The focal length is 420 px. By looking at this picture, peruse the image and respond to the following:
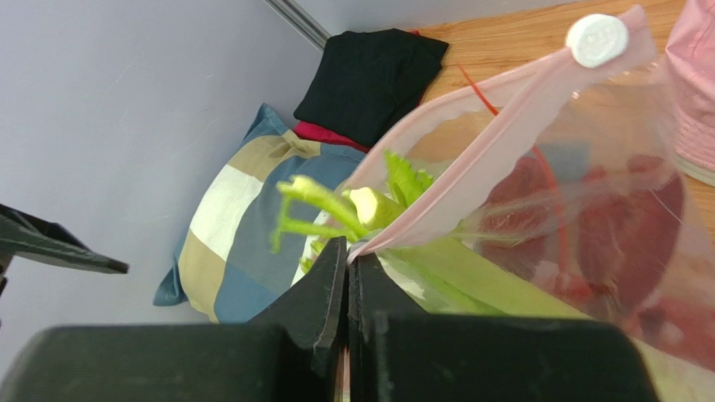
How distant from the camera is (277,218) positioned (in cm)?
58.0

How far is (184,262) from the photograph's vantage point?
0.760 meters

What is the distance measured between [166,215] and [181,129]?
0.168 meters

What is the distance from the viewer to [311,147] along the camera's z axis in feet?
2.405

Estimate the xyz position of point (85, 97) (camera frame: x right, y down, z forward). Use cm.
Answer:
(-45.4, -17.2, 68.7)

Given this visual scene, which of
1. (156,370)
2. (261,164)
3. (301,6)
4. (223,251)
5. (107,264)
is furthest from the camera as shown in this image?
(301,6)

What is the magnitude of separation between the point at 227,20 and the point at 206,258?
1.546ft

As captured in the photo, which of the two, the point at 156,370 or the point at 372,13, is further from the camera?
the point at 372,13

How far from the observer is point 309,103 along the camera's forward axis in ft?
2.839

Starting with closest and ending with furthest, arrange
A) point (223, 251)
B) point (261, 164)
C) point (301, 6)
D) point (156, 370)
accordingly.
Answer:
point (156, 370) → point (223, 251) → point (261, 164) → point (301, 6)

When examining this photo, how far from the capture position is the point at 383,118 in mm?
709

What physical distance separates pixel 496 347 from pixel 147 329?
28 millimetres

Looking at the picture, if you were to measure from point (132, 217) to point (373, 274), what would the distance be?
781mm

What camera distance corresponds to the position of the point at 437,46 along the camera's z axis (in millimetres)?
734

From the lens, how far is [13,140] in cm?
63.1

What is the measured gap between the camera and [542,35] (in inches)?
24.43

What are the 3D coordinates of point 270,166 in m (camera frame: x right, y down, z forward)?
(-0.143, -0.056, 0.687)

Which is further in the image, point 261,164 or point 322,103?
point 322,103

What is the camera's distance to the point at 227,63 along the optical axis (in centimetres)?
84.1

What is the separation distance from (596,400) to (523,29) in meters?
0.717

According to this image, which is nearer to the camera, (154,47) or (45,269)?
(45,269)

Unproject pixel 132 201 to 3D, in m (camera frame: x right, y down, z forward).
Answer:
(-0.414, 0.002, 0.762)

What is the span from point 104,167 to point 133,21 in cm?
25.7
